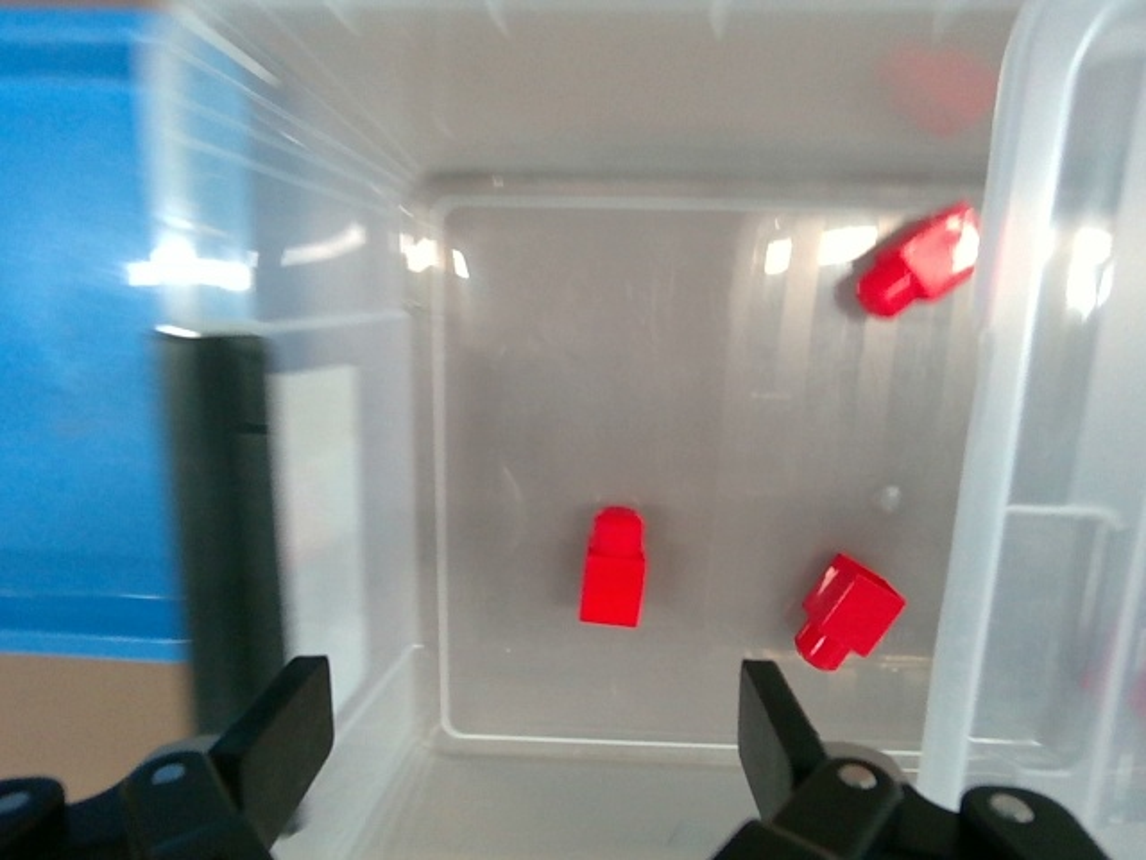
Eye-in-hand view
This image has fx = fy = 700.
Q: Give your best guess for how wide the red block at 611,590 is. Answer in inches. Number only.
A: 1.1
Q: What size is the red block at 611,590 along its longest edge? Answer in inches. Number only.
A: 2.4
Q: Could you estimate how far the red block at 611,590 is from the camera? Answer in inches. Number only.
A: 13.8
